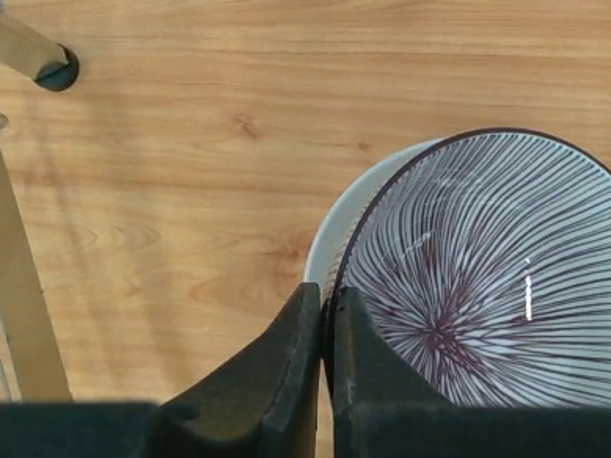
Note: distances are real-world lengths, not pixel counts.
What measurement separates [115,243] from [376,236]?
18.4 centimetres

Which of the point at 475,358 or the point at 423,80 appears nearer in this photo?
the point at 475,358

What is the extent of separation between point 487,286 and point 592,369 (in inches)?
1.36

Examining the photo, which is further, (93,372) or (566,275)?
(93,372)

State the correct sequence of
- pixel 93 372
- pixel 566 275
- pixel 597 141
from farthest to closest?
pixel 93 372, pixel 597 141, pixel 566 275

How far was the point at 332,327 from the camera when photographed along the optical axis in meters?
0.13

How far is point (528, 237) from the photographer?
15.9 cm

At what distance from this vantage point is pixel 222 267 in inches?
11.54

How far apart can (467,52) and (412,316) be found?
0.555ft

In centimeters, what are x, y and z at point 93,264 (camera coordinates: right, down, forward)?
(-10.2, 1.7, 30.5)

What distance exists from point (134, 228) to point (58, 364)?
3.09 inches

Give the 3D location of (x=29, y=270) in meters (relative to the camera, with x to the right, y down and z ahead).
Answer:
(-0.109, 0.016, 0.252)

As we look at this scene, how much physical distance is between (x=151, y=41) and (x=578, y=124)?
0.21m

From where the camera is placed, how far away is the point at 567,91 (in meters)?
0.27

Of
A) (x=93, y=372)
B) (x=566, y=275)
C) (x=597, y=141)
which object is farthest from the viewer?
(x=93, y=372)

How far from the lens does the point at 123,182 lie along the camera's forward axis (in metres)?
0.31

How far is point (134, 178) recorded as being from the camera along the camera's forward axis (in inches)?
12.05

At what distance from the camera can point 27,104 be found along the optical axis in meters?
0.32

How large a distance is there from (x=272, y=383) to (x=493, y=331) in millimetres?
92

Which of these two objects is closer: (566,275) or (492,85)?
(566,275)

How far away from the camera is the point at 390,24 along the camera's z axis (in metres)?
0.29

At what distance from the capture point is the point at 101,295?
30.3 centimetres

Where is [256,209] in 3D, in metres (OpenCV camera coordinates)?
(-0.023, -0.009, 0.293)
